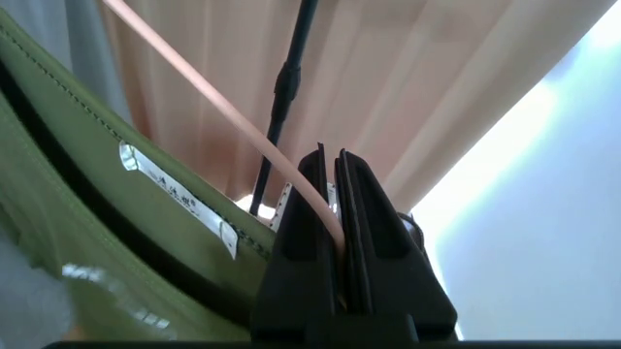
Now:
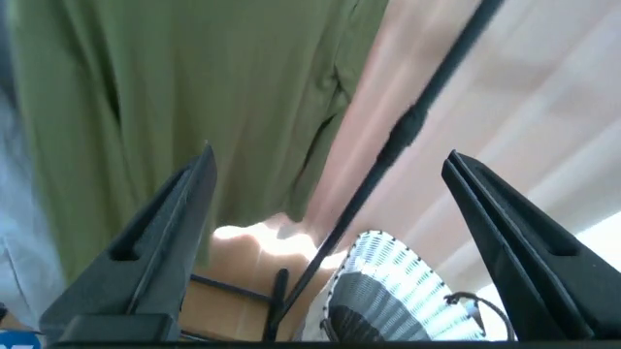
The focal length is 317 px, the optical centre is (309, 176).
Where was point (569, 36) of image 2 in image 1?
out of view
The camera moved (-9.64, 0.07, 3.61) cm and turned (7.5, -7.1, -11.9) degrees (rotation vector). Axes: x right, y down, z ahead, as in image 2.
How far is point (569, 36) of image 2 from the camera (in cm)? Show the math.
In image 1: out of view, so can't triangulate
Estimated depth ≈ 55.5 cm
